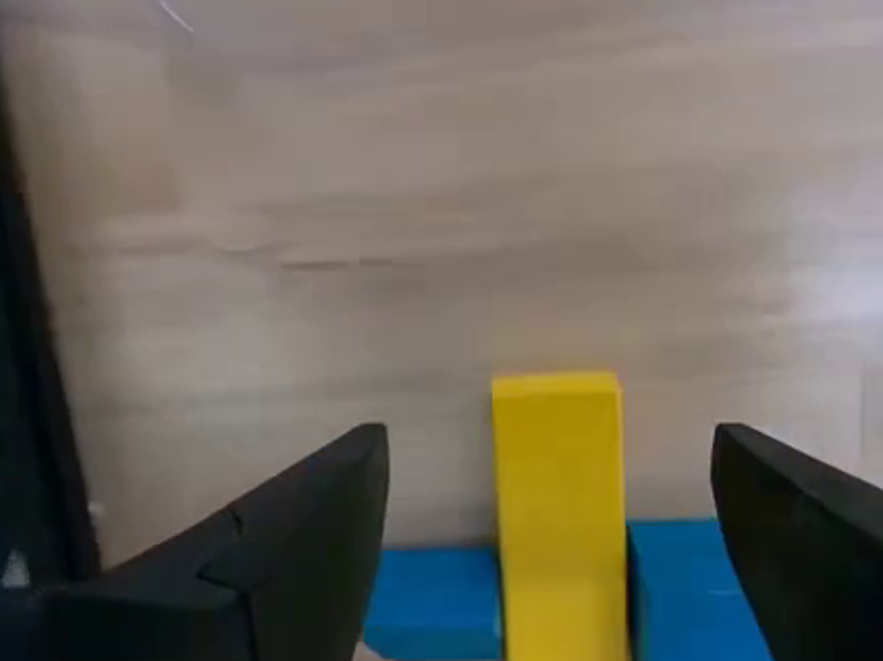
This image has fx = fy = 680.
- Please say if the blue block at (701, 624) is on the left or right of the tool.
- Right.
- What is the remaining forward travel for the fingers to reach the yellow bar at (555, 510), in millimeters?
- 13 mm.
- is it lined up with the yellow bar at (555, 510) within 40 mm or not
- Yes.
